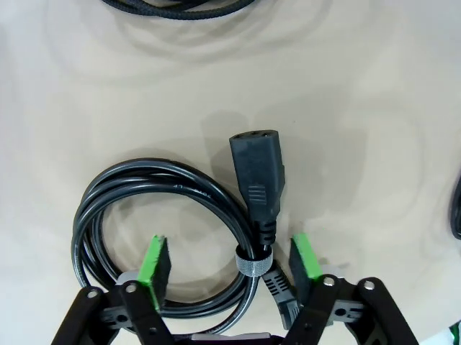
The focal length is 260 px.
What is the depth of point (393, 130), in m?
0.138
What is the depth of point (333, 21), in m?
0.116
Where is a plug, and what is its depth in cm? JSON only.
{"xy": [256, 152], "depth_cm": 11.7}
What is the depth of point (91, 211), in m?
0.132
